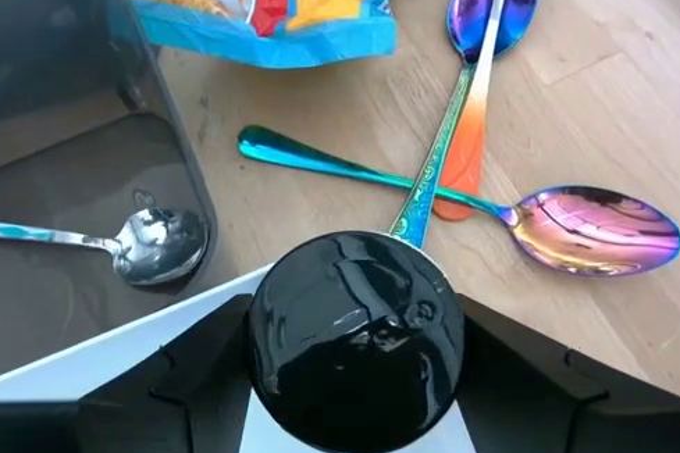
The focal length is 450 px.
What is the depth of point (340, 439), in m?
0.087
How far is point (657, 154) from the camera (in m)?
0.222
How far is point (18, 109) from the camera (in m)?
0.227
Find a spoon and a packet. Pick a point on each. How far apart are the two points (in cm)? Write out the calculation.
Spoon: pixel (159, 243), depth ≈ 19.8 cm
Packet: pixel (264, 24), depth ≈ 19.1 cm
Gap in the image plane ≈ 10.5 cm
Depth gap = 19.8 - 19.1 = 0.7 cm
Total distance = √(gap in the image plane² + depth gap²) = √(10.5² + 0.7²) = 10.5 cm
